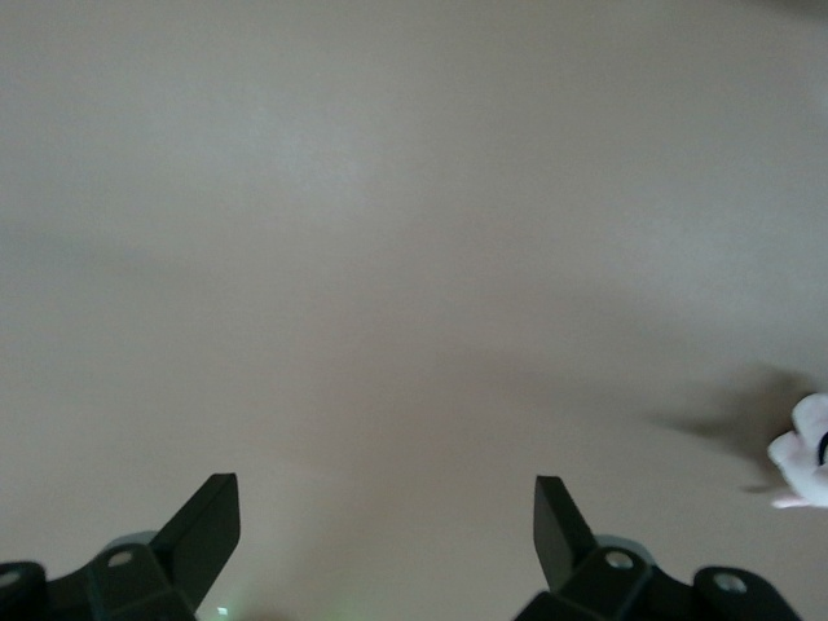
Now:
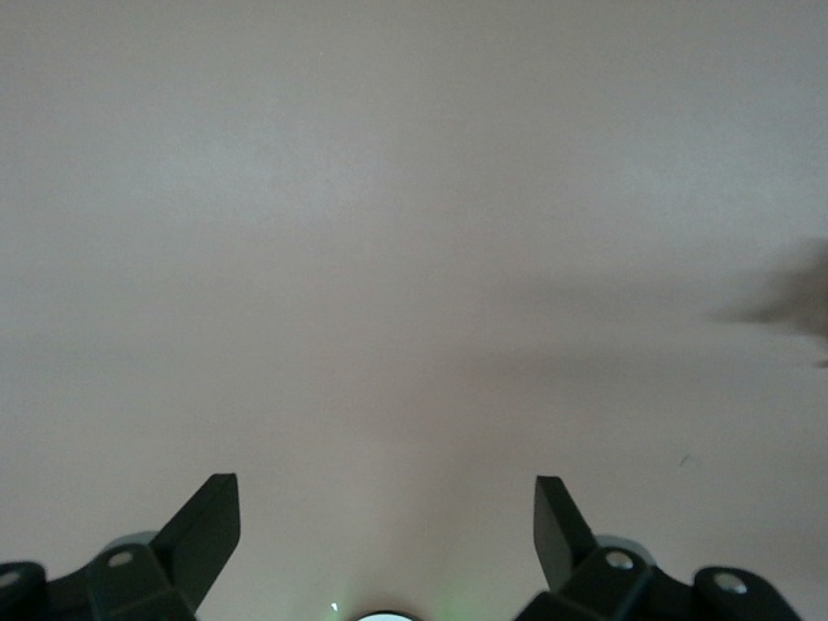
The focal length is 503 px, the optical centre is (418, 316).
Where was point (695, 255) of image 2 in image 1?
[645, 354]
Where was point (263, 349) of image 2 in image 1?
[203, 348]
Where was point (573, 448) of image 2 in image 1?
[486, 513]
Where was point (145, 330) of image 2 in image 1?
[93, 304]
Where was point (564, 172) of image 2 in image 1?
[533, 244]
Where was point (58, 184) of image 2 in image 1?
[36, 143]
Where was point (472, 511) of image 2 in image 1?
[375, 550]
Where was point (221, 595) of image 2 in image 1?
hidden
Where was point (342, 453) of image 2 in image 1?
[259, 465]
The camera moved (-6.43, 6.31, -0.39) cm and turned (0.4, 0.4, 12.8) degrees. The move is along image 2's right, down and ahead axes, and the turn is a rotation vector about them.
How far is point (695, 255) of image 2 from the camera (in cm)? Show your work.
Match in image 1: (645, 354)
Lens distortion: small
Corrected for the turn = (645, 354) rotated by (-0.4, -0.4, -12.8) degrees = (644, 307)
Disparity in y = 307 - 255 = 52 px
Pixels from centre = 307 - 316 = -9 px
Depth = (focal length × move down - pixels from centre × move ahead) / disparity = (503 × 6.31 - (-9) × (-0.39)) / 52 = (3173.93 - 3.51) / 52 = 3170.42 / 52 = 61.0 cm
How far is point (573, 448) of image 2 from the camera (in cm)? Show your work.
Match in image 1: (486, 513)
Lens distortion: small
Corrected for the turn = (486, 513) rotated by (-0.4, -0.4, -12.8) degrees = (525, 497)
Disparity in y = 497 - 448 = 49 px
Pixels from centre = 497 - 316 = 181 px
Depth = (focal length × move down - pixels from centre × move ahead) / disparity = (503 × 6.31 - 181 × (-0.39)) / 49 = (3173.93 - (-70.59)) / 49 = 3244.52 / 49 = 66.2 cm
